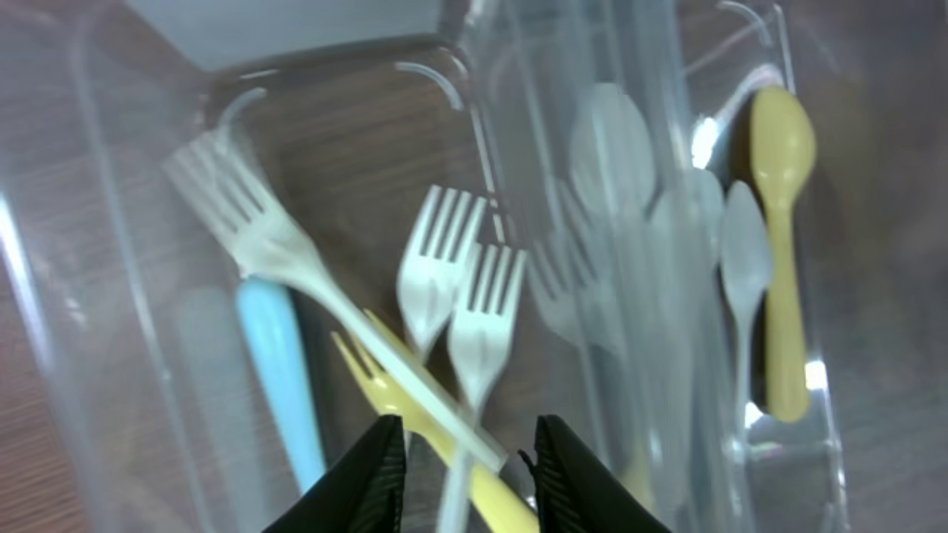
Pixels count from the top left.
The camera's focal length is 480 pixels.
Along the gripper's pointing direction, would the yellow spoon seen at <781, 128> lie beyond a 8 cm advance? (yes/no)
Yes

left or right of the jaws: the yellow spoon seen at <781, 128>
Right

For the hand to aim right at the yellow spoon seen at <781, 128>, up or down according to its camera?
Up

